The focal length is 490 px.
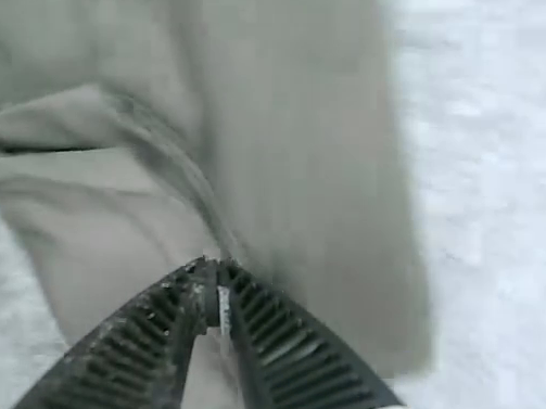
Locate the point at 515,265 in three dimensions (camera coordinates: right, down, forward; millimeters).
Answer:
(103, 26, 216)

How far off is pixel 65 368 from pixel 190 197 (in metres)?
0.089

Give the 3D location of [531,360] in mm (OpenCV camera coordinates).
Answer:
(119, 72, 234)

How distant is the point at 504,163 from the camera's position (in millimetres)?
202

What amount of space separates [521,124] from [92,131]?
15.9 centimetres

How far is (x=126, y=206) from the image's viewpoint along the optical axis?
0.165 m

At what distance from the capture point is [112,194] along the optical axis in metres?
0.163

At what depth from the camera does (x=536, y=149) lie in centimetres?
20.2

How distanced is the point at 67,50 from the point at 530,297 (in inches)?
8.17

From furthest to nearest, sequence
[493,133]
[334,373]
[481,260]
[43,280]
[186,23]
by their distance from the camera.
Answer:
[481,260], [493,133], [43,280], [186,23], [334,373]

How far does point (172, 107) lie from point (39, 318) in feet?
0.319

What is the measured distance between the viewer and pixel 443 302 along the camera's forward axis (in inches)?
8.40

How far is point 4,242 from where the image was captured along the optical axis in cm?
17.1

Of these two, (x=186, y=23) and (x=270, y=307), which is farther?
(x=186, y=23)

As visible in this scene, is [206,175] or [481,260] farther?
[481,260]

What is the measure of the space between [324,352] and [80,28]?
0.399 feet

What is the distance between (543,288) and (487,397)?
0.199 feet

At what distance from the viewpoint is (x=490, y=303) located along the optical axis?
0.217 m

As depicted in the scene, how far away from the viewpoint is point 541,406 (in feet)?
0.810

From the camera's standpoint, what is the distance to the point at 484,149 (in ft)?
0.649

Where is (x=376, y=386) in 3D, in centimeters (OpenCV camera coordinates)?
(1.8, 3.2, 8.8)

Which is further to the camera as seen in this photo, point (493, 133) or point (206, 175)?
point (493, 133)

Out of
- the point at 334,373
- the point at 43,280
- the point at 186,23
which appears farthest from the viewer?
the point at 43,280
